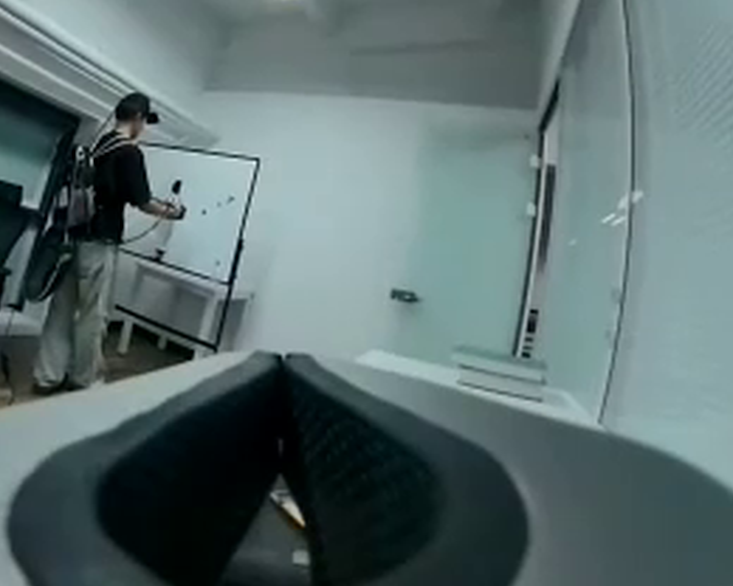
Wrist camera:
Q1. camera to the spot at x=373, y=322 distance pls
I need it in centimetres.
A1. 334.1

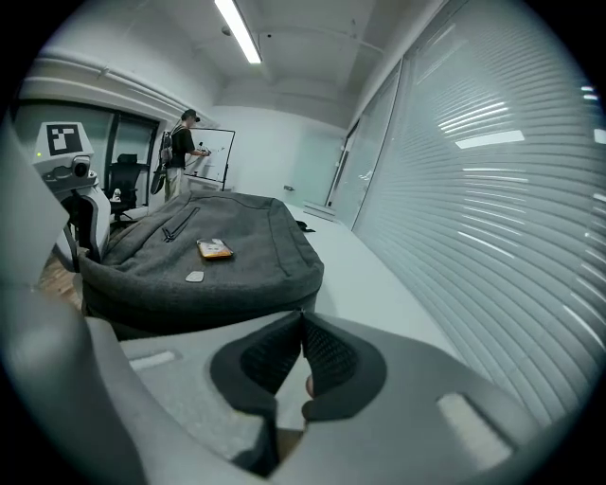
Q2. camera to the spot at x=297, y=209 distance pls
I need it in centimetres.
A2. 107.9

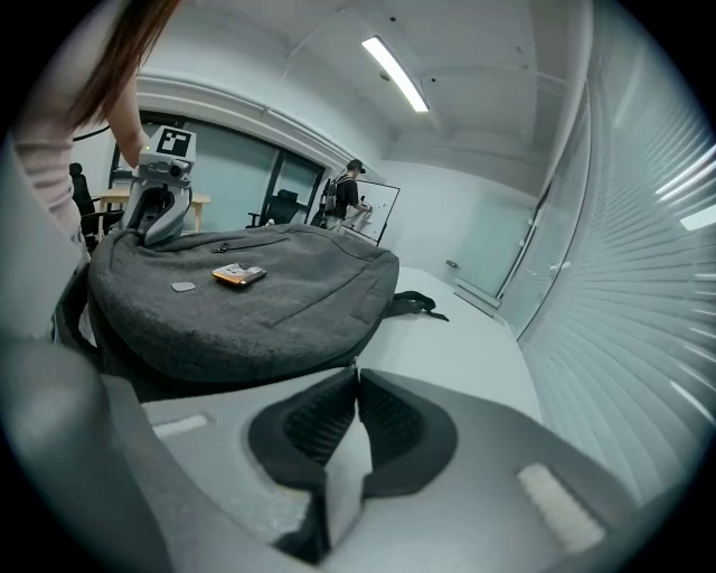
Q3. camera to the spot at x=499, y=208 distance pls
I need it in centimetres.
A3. 203.5

